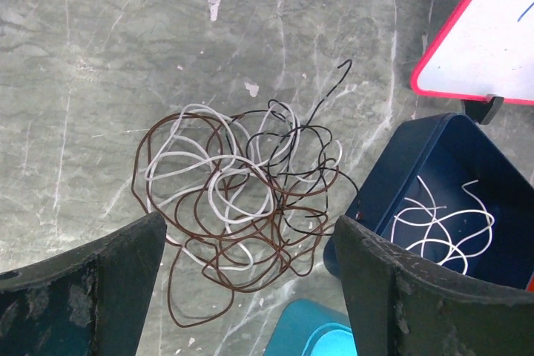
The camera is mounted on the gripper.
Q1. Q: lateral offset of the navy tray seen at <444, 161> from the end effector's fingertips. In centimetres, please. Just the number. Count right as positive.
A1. 20.6

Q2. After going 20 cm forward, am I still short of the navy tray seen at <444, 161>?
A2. nope

